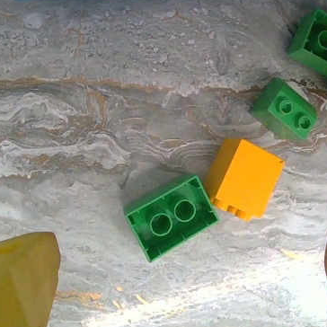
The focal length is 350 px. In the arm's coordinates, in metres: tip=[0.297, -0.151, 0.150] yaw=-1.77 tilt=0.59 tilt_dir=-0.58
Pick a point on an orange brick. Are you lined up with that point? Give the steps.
Orange brick: pixel (244, 177)
Spot straight below the gripper: (142, 195)
Offset right in the image ~ 0.058 m
Offset up in the image ~ 0.011 m
Image right, in the arm's axes = (cos(yaw), sin(yaw)) = (cos(-1.77), sin(-1.77)) = (-0.198, -0.980)
Image up, in the arm's axes = (-sin(yaw), cos(yaw)) = (0.980, -0.198)
Move = offset right * image right + offset up * image up = 0.058 * (-0.198, -0.980) + 0.011 * (0.980, -0.198) = (-0.001, -0.059) m
Goal = tip + move = (0.297, -0.151) + (-0.001, -0.059) = (0.296, -0.210) m
Distance to move = sqrt((-0.001)**2 + (-0.059)**2) = 0.059 m
Lined up (within 0.02 m)? 0.059 >= 0.02, so no
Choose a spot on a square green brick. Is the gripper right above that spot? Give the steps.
Square green brick: pixel (171, 216)
Spot straight below the gripper: (142, 195)
Offset right in the image ~ 0.018 m
Offset up in the image ~ -0.014 m
Image right, in the arm's axes = (cos(yaw), sin(yaw)) = (cos(-1.77), sin(-1.77)) = (-0.198, -0.980)
Image up, in the arm's axes = (-sin(yaw), cos(yaw)) = (0.980, -0.198)
Move = offset right * image right + offset up * image up = 0.018 * (-0.198, -0.980) + (-0.014) * (0.980, -0.198) = (-0.017, -0.015) m
Goal = tip + move = (0.297, -0.151) + (-0.017, -0.015) = (0.280, -0.166) m
Distance to move = sqrt((-0.017)**2 + (-0.015)**2) = 0.023 m
Lined up (within 0.02 m)? 0.023 >= 0.02, so no
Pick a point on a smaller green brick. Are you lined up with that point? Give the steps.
Smaller green brick: pixel (284, 108)
Spot straight below the gripper: (142, 195)
Offset right in the image ~ 0.085 m
Offset up in the image ~ 0.052 m
Image right, in the arm's axes = (cos(yaw), sin(yaw)) = (cos(-1.77), sin(-1.77)) = (-0.198, -0.980)
Image up, in the arm's axes = (-sin(yaw), cos(yaw)) = (0.980, -0.198)
Move = offset right * image right + offset up * image up = 0.085 * (-0.198, -0.980) + 0.052 * (0.980, -0.198) = (0.034, -0.094) m
Goal = tip + move = (0.297, -0.151) + (0.034, -0.094) = (0.331, -0.245) m
Distance to move = sqrt(0.034**2 + (-0.094)**2) = 0.100 m
Lined up (within 0.02 m)? 0.100 >= 0.02, so no
